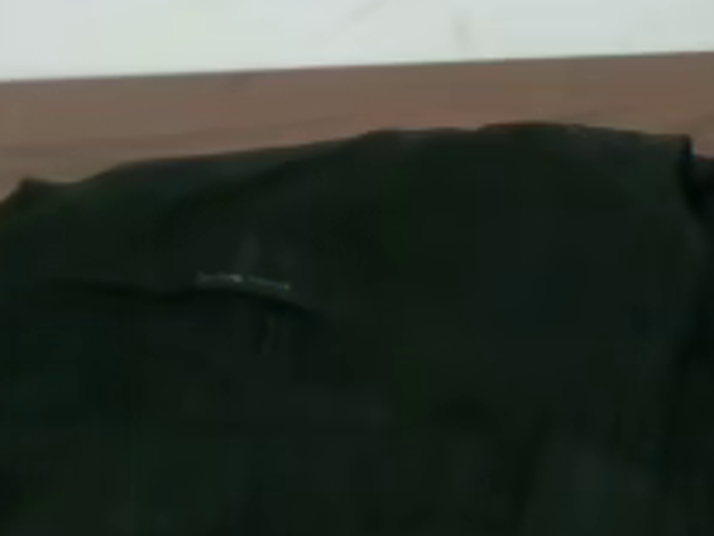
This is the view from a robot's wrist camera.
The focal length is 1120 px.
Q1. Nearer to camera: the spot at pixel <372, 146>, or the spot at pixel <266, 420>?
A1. the spot at pixel <266, 420>

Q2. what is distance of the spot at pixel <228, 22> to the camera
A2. roughly 0.623 m

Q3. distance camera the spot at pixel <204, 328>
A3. roughly 0.327 m

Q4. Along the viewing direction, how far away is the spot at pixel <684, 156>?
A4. roughly 0.402 m

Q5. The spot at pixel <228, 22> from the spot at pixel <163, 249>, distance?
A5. roughly 0.293 m

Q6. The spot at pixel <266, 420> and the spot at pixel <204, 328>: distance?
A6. roughly 0.042 m

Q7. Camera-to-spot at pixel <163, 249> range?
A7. roughly 0.359 m

